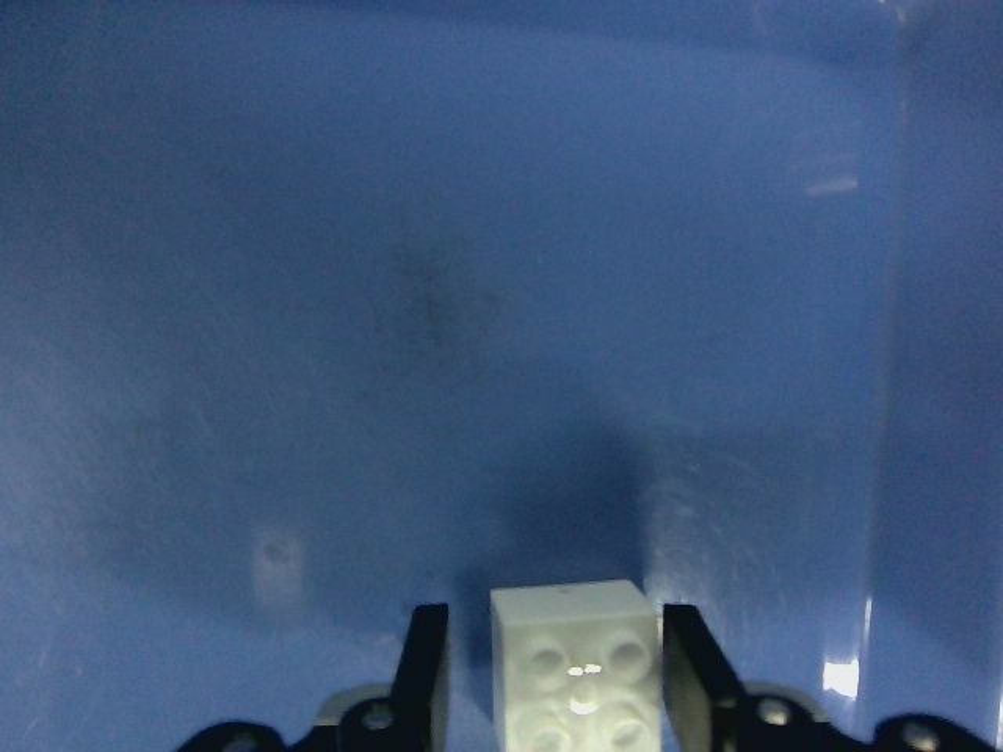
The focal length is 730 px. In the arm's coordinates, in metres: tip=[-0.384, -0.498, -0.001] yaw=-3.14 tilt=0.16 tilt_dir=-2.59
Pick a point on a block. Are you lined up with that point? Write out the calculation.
Block: pixel (575, 649)
Spot straight below the gripper: (561, 639)
Gap right in the image ≈ -0.001 m
Gap up in the image ≈ 0.005 m
Image right, in the arm's axes = (cos(yaw), sin(yaw)) = (cos(-3.14), sin(-3.14)) = (-1.000, -0.002)
Image up, in the arm's axes = (-sin(yaw), cos(yaw)) = (0.002, -1.000)
Move = gap right · image right + gap up · image up = -0.001 · (-1.000, -0.002) + 0.005 · (0.002, -1.000) = (0.001, -0.005) m
Target = tip + move = (-0.384, -0.498) + (0.001, -0.005) = (-0.383, -0.503) m
Length of the move = √(0.001² + (-0.005)²) = 0.005 m
Lined up (within 0.02 m)? 0.005 < 0.02, so yes
